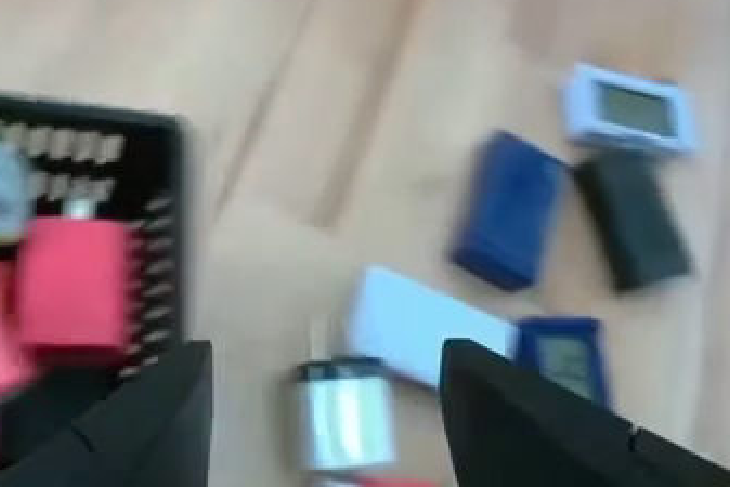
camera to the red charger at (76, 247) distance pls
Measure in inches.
8.0 inches

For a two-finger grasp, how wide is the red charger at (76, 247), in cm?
3.1 centimeters

